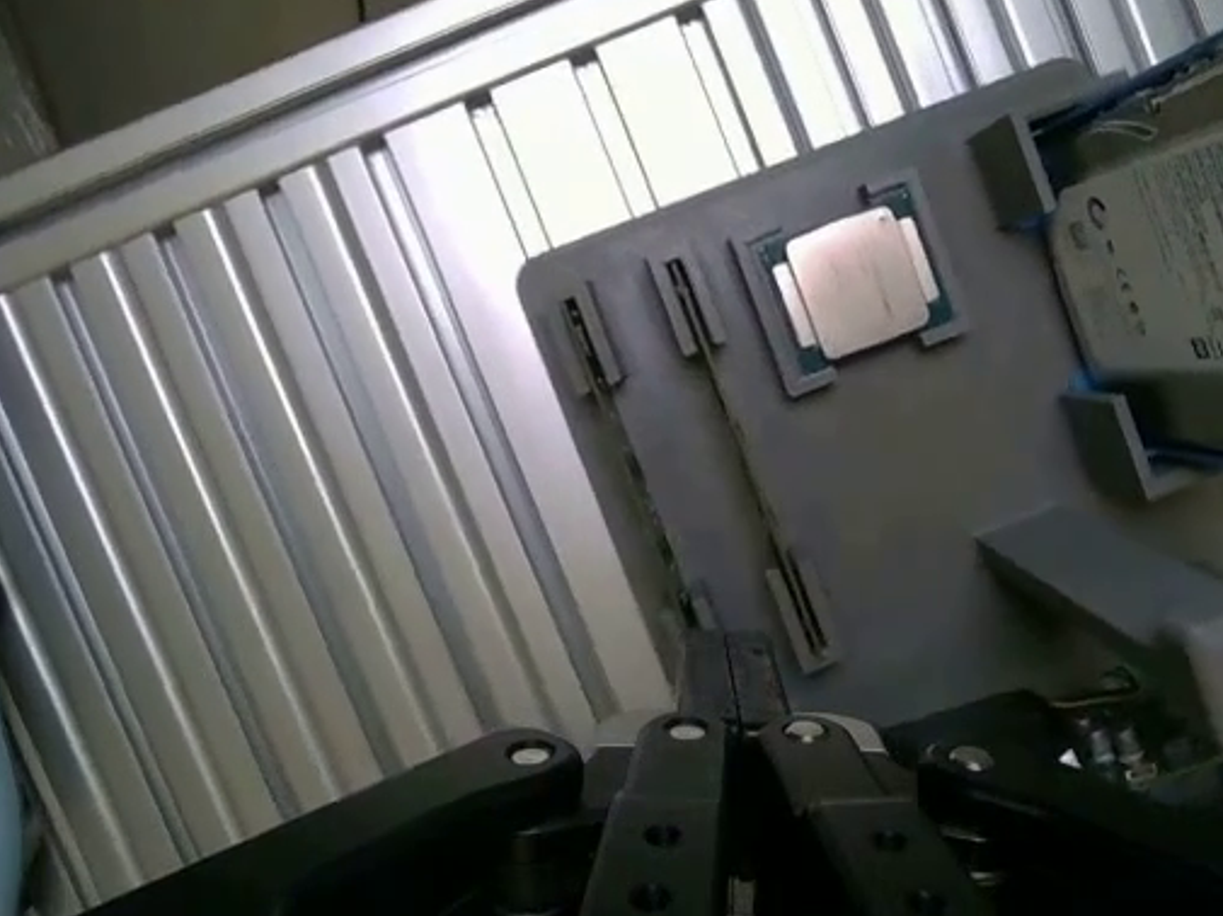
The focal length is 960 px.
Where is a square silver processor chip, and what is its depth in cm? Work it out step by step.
Location: (858, 272)
Edges: (835, 224), (878, 342)
Apparent size = √((878 - 835)² + (342 - 224)²) = 126 px
Actual size ≈ 4.1 cm
Distance from the camera = focal length × actual size / apparent size = 960 × 4.1 / 126 = 31.2 cm
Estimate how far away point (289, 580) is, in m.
0.338
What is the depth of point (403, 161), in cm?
33.3
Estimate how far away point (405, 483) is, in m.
0.338
